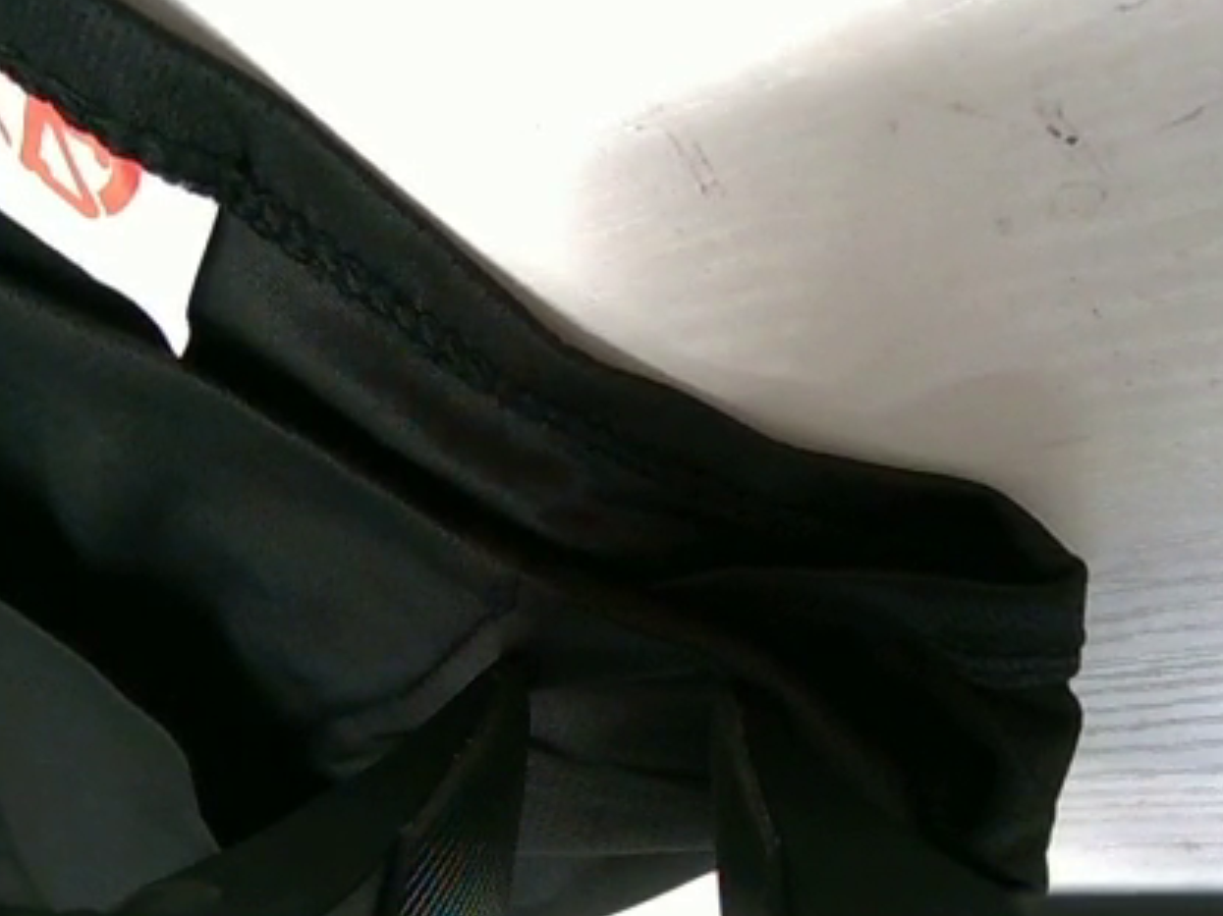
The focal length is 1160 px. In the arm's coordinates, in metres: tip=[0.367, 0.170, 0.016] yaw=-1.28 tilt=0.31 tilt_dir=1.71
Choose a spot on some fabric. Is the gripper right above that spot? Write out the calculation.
Fabric: pixel (313, 416)
Spot straight below the gripper: (618, 682)
Error right in the picture ≈ -0.034 m
Error up in the picture ≈ 0.037 m
Picture right, in the arm's axes = (cos(yaw), sin(yaw)) = (cos(-1.28), sin(-1.28)) = (0.287, -0.958)
Picture up, in the arm's axes = (-sin(yaw), cos(yaw)) = (0.958, 0.287)
Move = error right * picture right + error up * picture up = -0.034 * (0.287, -0.958) + 0.037 * (0.958, 0.287) = (0.026, 0.043) m
New position = tip + move = (0.367, 0.170) + (0.026, 0.043) = (0.393, 0.213) m
Distance to move = sqrt(0.026^2 + 0.043^2) = 0.050 m
Lined up (within 0.02 m)? 0.050 >= 0.02, so no
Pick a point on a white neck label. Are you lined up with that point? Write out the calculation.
White neck label: pixel (66, 172)
Spot straight below the gripper: (618, 682)
Error right in the picture ≈ -0.055 m
Error up in the picture ≈ 0.063 m
Picture right, in the arm's axes = (cos(yaw), sin(yaw)) = (cos(-1.28), sin(-1.28)) = (0.287, -0.958)
Picture up, in the arm's axes = (-sin(yaw), cos(yaw)) = (0.958, 0.287)
Move = error right * picture right + error up * picture up = -0.055 * (0.287, -0.958) + 0.063 * (0.958, 0.287) = (0.045, 0.071) m
New position = tip + move = (0.367, 0.170) + (0.045, 0.071) = (0.412, 0.241) m
Distance to move = sqrt(0.045^2 + 0.071^2) = 0.084 m
Lined up (within 0.02 m)? 0.084 >= 0.02, so no
